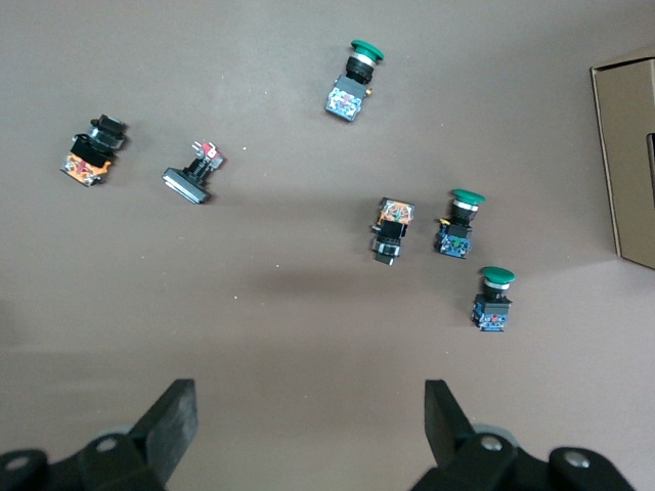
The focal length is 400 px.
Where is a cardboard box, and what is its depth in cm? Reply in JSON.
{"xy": [624, 81], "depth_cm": 41.3}
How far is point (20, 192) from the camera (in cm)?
45.0
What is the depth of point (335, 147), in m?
0.458
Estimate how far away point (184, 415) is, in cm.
13.9
